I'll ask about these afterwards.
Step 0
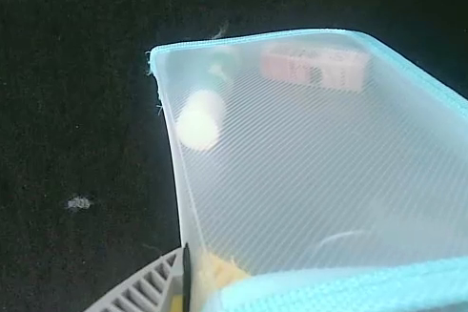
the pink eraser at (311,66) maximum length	6.0 centimetres
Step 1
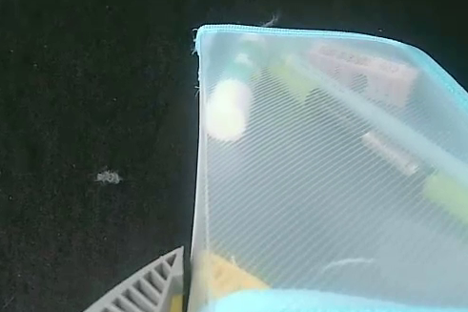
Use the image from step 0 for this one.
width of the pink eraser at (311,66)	2.1 centimetres
